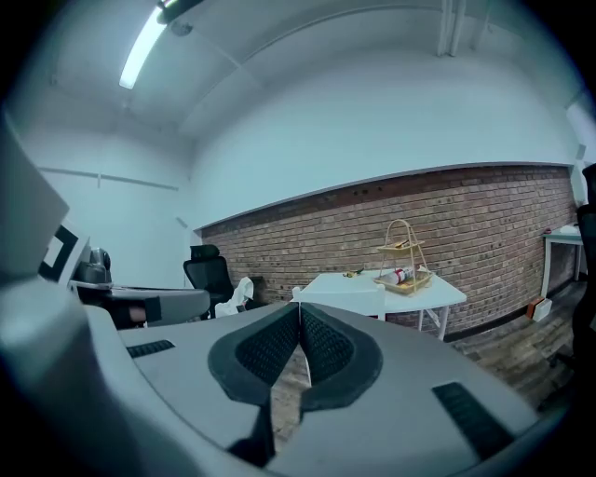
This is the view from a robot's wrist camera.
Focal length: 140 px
Depth of the spot at pixel (x=230, y=257) minus depth of the spot at pixel (x=385, y=224)? In m, please. No need to be exact. -> ~0.7 m
Depth of the spot at pixel (x=281, y=238) minus depth of the spot at pixel (x=416, y=141)? In m, please. No need to be exact. -> ~0.6 m
Depth of the spot at pixel (x=221, y=160) minus depth of the spot at pixel (x=380, y=219)? In m, please. No need to be exact. -> ~0.6 m
Estimate the distance from the camera to the spot at pixel (x=268, y=252). In m, please. No need to be exact. -> ~1.4 m
